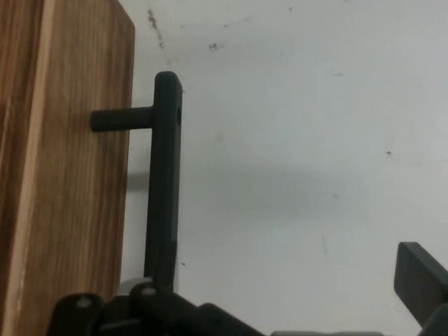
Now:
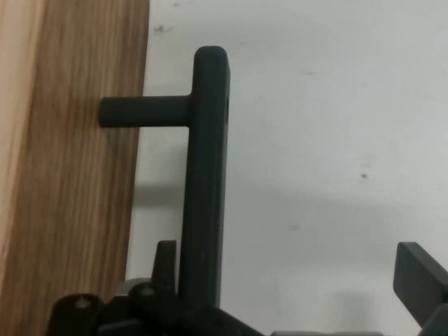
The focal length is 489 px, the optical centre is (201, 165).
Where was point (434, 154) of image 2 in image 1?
[444, 133]
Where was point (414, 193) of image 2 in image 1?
[429, 164]
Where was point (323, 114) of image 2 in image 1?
[353, 106]
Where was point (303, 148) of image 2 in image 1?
[339, 134]
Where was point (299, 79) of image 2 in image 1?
[333, 79]
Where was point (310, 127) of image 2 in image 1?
[344, 117]
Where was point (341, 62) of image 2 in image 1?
[365, 64]
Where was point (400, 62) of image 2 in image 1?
[413, 62]
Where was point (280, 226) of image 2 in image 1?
[324, 196]
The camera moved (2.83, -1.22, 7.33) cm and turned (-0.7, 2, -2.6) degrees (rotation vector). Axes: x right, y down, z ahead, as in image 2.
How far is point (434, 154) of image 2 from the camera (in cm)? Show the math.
In image 1: (444, 133)
Lens distortion: small
With the camera's turn undone = (444, 133) rotated by (0.7, -2, 2.6) degrees = (425, 138)
Parallax in y = 138 - 154 = -16 px
Pixels from centre = 138 - 165 = -27 px
Depth = (focal length × move down - pixels from centre × move ahead) / parallax = (489 × (-1.22) - (-27) × 7.33) / (-16) = (-596.58 - (-197.91)) / (-16) = -398.67 / (-16) = 24.9 cm
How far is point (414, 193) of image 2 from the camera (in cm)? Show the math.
In image 1: (429, 164)
Lens distortion: small
With the camera's turn undone = (429, 164) rotated by (0.7, -2, 2.6) degrees = (408, 168)
Parallax in y = 168 - 193 = -25 px
Pixels from centre = 168 - 165 = 3 px
Depth = (focal length × move down - pixels from centre × move ahead) / parallax = (489 × (-1.22) - 3 × 7.33) / (-25) = (-596.58 - 21.99) / (-25) = -618.57 / (-25) = 24.7 cm
